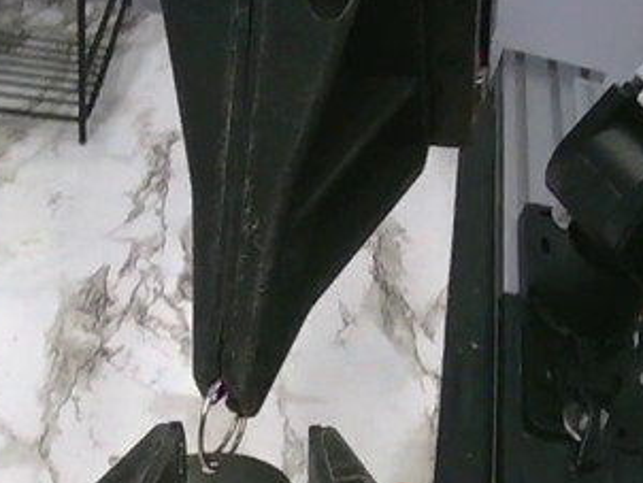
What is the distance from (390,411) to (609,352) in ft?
0.479

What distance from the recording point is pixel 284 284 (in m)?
0.165

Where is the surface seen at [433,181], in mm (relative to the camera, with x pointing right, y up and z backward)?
(80, 41, -617)

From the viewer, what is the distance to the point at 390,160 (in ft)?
0.645

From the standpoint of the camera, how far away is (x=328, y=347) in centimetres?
48.2

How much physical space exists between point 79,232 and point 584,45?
474mm

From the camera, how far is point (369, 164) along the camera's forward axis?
19.2 centimetres

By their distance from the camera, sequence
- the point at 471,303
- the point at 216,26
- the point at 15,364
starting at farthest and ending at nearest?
the point at 471,303 → the point at 15,364 → the point at 216,26

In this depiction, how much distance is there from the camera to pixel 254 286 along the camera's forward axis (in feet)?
0.520

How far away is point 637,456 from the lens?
462 mm

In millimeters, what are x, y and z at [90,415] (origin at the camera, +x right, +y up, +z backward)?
(-119, -90, -417)

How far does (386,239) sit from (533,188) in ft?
0.458

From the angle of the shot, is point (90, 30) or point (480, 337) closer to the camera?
point (480, 337)

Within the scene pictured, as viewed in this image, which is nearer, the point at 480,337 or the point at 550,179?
the point at 550,179

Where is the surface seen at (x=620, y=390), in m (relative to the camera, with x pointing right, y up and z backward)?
(0.175, -0.088, -0.489)

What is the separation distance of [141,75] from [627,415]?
42.0 cm

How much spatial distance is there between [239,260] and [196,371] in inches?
0.93

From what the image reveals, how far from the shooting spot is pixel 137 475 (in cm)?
11.2

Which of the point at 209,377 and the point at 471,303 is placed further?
the point at 471,303

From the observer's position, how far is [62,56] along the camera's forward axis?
2.111 feet

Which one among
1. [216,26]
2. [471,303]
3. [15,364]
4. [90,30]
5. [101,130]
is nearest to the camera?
[216,26]

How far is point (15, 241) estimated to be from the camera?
19.53 inches

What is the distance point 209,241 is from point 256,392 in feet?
0.106
